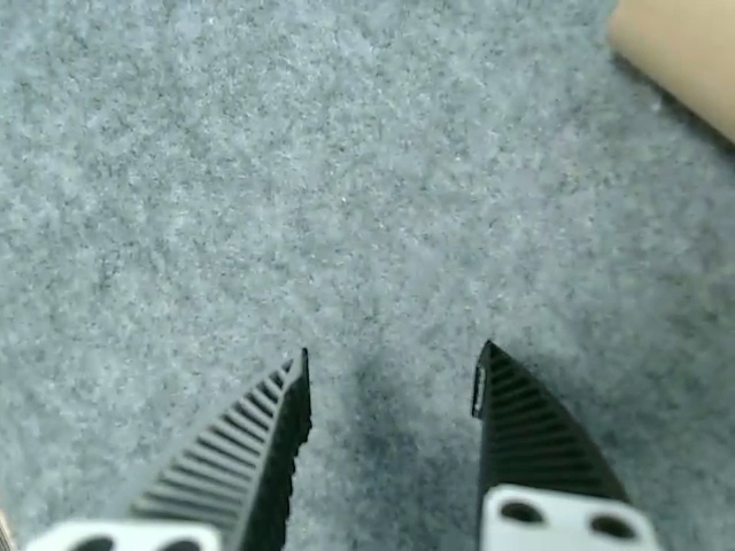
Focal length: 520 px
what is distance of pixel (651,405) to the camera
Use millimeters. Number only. 146
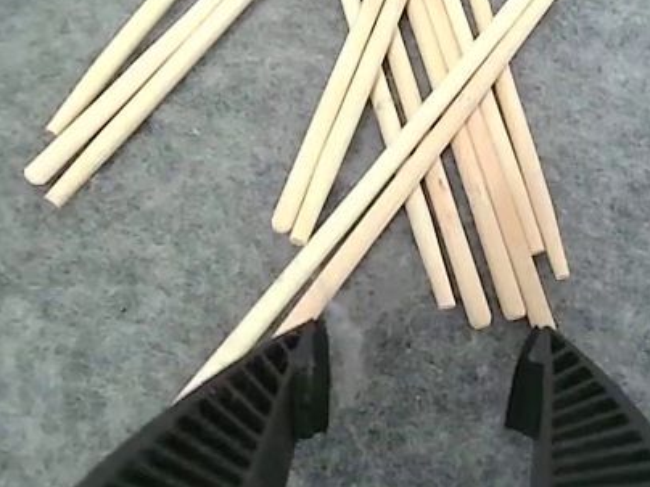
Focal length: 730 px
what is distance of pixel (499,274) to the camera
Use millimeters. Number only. 182
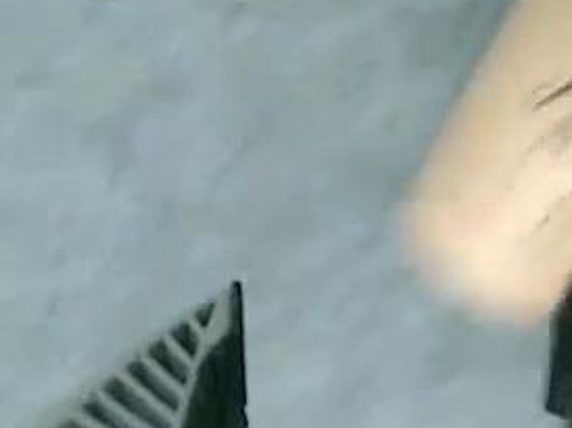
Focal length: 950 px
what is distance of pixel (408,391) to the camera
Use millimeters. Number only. 285
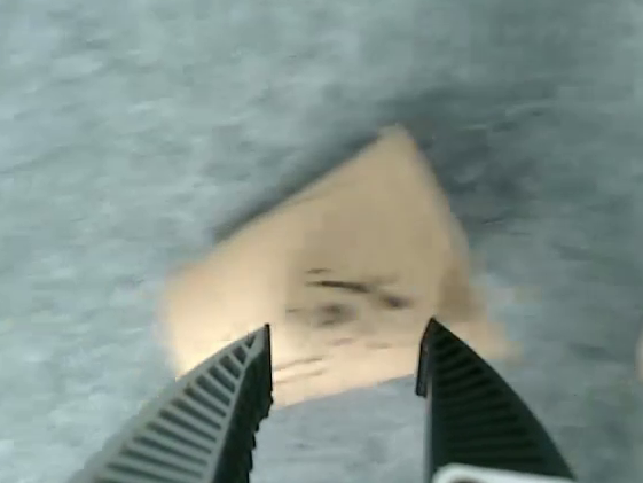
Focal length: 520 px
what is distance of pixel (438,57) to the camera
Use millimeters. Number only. 166
